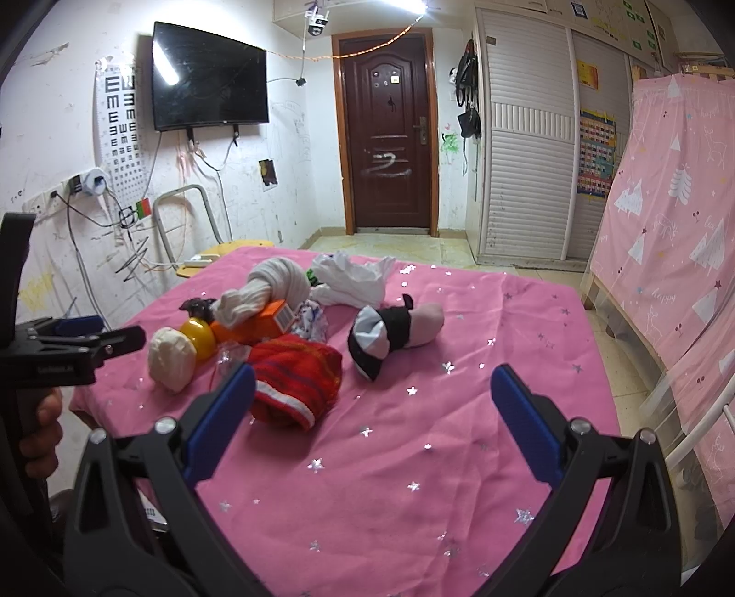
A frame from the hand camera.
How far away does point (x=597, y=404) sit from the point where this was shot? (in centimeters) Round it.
17 cm
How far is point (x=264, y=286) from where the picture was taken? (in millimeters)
242 mm
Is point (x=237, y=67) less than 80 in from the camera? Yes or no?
yes
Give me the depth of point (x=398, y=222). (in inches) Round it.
107 in
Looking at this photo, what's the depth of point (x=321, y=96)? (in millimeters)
2142 mm
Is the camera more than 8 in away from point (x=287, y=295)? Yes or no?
yes
